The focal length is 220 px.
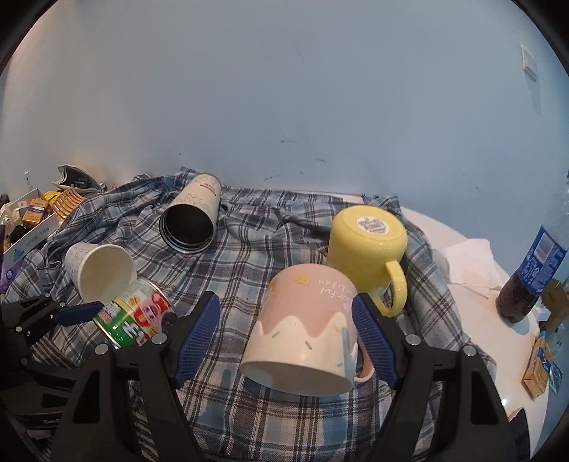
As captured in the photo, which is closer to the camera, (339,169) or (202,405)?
(202,405)

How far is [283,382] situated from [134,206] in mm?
438

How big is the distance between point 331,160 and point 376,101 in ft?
0.527

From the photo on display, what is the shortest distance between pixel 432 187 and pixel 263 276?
44.3 cm

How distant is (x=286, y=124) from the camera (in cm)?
39.5

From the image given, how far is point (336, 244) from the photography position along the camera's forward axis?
207mm

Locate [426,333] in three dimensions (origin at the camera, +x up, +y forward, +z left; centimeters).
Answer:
(-9.5, 16.6, -14.0)

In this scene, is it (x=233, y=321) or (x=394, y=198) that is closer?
(x=233, y=321)

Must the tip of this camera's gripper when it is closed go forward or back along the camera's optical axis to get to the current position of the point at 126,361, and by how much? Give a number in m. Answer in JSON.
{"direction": "back", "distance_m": 0.072}

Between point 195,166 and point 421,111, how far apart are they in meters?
0.520

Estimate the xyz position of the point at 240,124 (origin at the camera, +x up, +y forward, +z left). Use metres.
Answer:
(0.232, 0.402, 0.089)

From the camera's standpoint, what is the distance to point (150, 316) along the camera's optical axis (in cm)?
14.7

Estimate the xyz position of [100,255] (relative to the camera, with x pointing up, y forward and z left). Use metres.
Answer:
(-0.021, 0.182, 0.206)

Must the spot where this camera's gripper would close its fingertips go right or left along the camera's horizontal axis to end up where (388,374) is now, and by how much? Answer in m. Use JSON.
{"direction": "right", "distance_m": 0.037}

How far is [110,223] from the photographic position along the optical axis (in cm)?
34.3

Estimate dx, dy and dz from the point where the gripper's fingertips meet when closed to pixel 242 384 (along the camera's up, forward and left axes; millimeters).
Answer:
(-88, 23, 36)

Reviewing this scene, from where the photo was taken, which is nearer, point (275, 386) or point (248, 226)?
point (275, 386)

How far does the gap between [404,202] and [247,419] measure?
51.1cm

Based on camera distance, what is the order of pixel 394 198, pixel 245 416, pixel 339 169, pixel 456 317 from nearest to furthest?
pixel 245 416 < pixel 456 317 < pixel 394 198 < pixel 339 169

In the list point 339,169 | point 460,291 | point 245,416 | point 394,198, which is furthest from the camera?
point 339,169

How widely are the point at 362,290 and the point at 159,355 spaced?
195 millimetres

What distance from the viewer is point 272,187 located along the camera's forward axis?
48.2 cm

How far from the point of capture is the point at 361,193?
0.463 metres

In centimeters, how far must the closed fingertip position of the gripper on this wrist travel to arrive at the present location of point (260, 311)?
4.0

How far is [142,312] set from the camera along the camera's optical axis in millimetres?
143

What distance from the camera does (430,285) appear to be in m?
0.190

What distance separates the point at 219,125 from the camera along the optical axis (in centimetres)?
40.5
